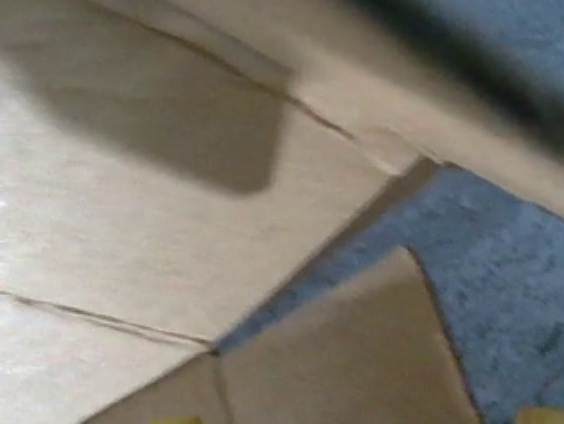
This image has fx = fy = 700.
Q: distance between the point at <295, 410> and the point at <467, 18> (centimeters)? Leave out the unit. 13.9
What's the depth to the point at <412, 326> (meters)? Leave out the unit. 0.097
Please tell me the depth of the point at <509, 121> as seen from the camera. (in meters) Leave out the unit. 0.200
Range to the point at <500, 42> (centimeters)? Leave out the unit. 20.0
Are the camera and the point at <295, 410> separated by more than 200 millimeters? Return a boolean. False
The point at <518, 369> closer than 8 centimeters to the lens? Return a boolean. False
